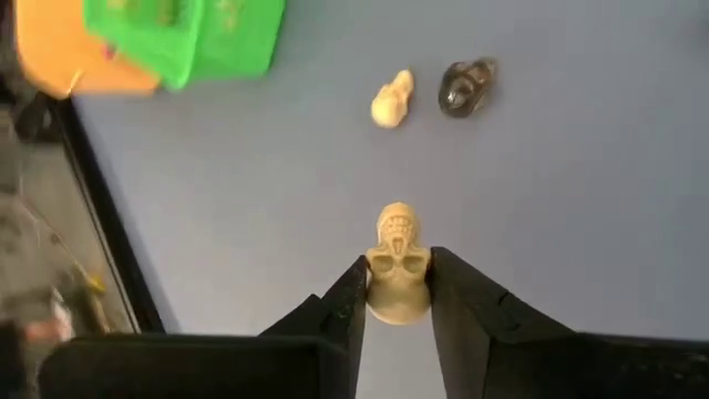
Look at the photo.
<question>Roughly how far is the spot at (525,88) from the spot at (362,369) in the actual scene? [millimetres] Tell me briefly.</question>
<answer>That's roughly 158 mm.</answer>
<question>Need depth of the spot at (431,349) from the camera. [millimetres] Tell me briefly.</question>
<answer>That's 168 mm.</answer>
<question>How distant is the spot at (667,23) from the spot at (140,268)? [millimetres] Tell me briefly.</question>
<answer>That's roughly 386 mm.</answer>
